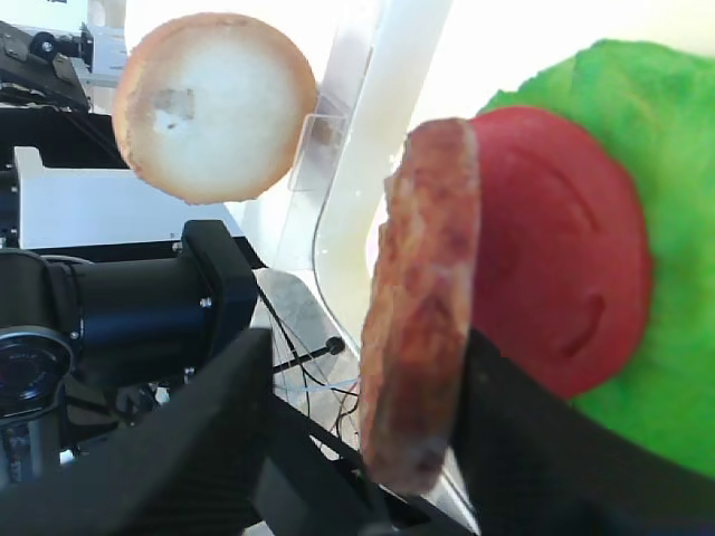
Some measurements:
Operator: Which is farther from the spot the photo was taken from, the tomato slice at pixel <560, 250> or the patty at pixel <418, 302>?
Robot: tomato slice
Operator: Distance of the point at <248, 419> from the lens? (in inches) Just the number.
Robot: 4.2
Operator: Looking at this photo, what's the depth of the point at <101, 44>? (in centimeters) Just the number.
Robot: 106.3
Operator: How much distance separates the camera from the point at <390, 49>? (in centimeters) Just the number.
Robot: 21.5
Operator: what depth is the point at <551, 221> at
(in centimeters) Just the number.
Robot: 14.4
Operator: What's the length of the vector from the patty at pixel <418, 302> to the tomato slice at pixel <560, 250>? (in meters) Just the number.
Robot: 0.056
